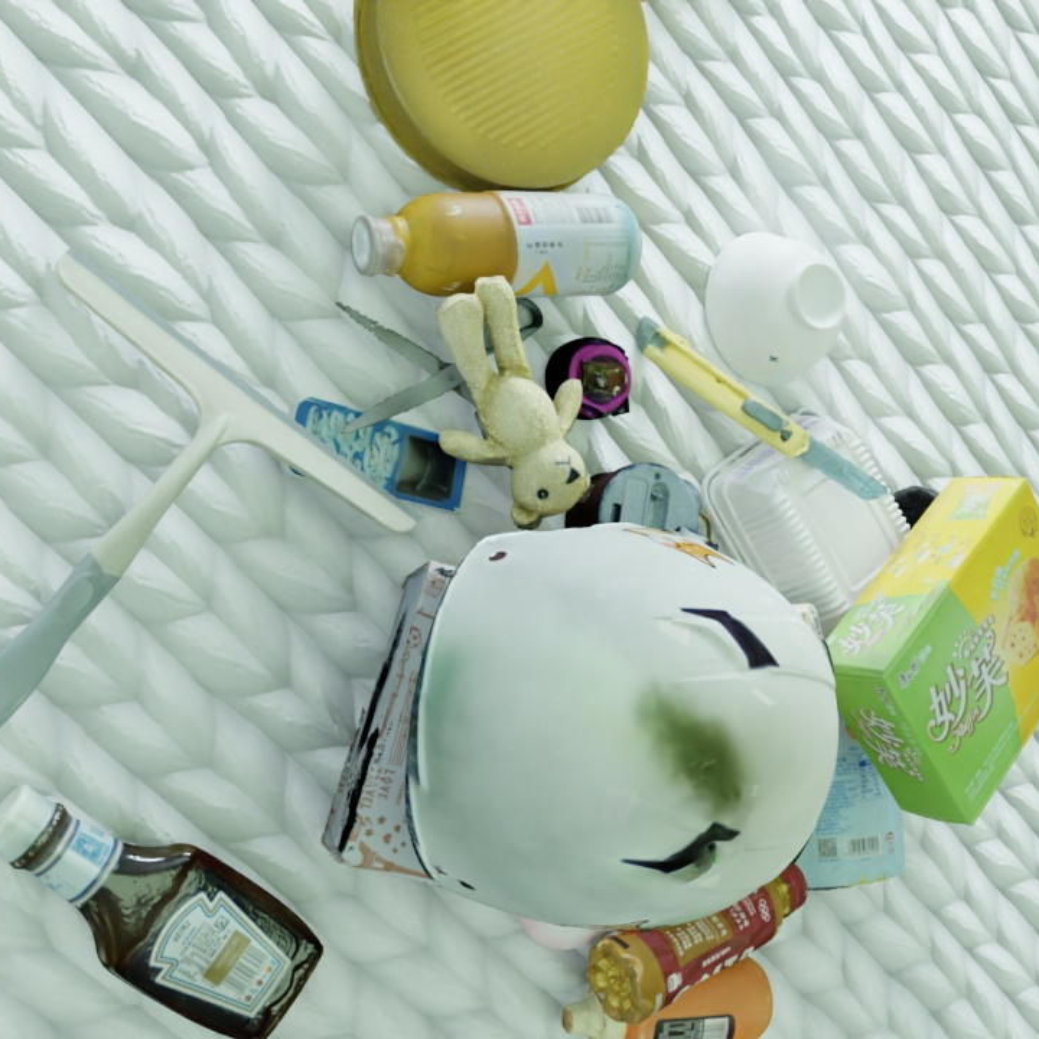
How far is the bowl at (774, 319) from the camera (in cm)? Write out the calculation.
Edges: (774, 233), (774, 387)
Physical span ≈ 11.4 cm
Apparent span = 387 - 233 = 154 px
Focal length ≈ 1320 px
Depth = focal length × physical span / apparent span = 1320 × 11.4 / 154 = 97.7 cm
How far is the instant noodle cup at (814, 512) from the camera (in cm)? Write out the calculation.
Edges: (729, 455), (876, 574)
Physical span ≈ 14.1 cm
Apparent span = √((876 - 729)² + (574 - 455)²) = 189 px
Depth = focal length × physical span / apparent span = 1320 × 14.1 / 189 = 98.5 cm
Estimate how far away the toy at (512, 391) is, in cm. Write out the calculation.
Edges: (437, 310), (576, 503)
Physical span ≈ 14.8 cm
Apparent span = √((576 - 437)² + (503 - 310)²) = 238 px
Depth = focal length × physical span / apparent span = 1320 × 14.8 / 238 = 82.1 cm
